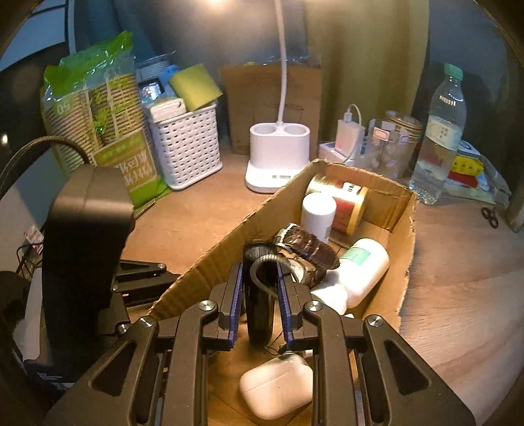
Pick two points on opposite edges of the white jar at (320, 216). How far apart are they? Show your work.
True size ≈ 2.9 cm
Opposite edges: (301, 212), (333, 220)
Size in the image = √((333 − 301)² + (220 − 212)²) = 33 px
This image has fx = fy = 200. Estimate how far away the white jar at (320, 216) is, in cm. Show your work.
Depth = focal length × true size / size in the image = 200 × 2.9 / 33 = 17.6 cm
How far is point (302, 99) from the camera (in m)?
0.273
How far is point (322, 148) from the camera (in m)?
0.338
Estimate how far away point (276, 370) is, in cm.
10.9
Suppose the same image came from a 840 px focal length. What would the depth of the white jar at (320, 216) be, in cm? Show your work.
Depth = focal length × true size / size in the image = 840 × 2.9 / 33 = 73.8 cm
